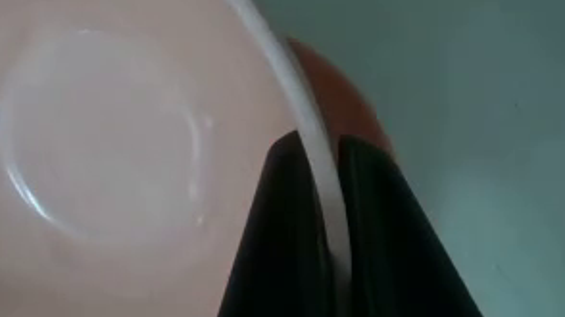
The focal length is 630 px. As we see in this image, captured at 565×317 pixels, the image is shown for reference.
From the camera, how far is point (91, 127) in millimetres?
168

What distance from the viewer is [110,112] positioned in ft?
0.541

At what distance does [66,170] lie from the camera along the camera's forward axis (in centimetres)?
17.2

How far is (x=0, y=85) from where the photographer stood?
6.63 inches

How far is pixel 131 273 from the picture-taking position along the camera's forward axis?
0.172 metres

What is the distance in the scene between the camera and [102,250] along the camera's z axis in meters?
0.174

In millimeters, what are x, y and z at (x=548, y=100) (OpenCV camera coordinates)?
(94, -20, 222)

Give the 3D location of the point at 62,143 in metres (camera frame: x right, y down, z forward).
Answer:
(-0.060, -0.004, 0.170)

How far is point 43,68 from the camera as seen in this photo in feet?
0.543

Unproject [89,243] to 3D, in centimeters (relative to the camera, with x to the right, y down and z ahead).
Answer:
(-5.4, 2.4, 17.4)

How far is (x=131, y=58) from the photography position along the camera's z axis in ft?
0.520

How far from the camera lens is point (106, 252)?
0.174 metres
